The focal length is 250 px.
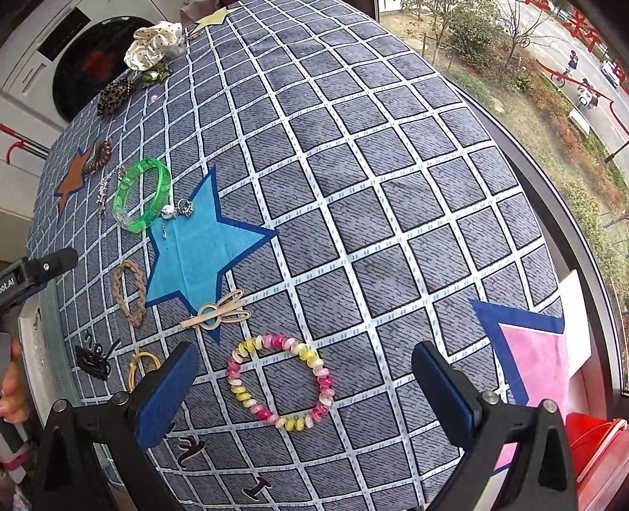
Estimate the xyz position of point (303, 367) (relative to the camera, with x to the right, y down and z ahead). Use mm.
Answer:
(-7, 72, 152)

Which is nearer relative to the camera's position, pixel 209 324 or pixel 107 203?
pixel 209 324

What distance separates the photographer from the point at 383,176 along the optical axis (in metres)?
0.167

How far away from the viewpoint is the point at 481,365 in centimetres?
13.1

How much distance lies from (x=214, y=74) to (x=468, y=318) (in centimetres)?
35.1

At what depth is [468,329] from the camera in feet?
0.454

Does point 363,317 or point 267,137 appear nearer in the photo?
point 363,317

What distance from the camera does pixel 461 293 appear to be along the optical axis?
14.3cm

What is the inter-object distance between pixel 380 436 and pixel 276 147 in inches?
8.96

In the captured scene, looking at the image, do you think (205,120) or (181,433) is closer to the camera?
(181,433)

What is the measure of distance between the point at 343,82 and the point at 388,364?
0.771ft

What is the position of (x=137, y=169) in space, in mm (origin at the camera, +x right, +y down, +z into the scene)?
(-188, -96, 212)

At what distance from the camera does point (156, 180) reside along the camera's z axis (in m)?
0.207

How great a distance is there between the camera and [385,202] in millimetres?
164

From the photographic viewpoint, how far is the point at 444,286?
146mm

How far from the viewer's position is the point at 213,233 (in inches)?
7.18

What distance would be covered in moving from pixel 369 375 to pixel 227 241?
13.5 cm

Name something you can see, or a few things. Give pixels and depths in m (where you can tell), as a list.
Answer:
- red container [599, 443]
- beige hair clip [216, 314]: 0.166 m
- pink-and-yellow spiral bracelet [280, 381]
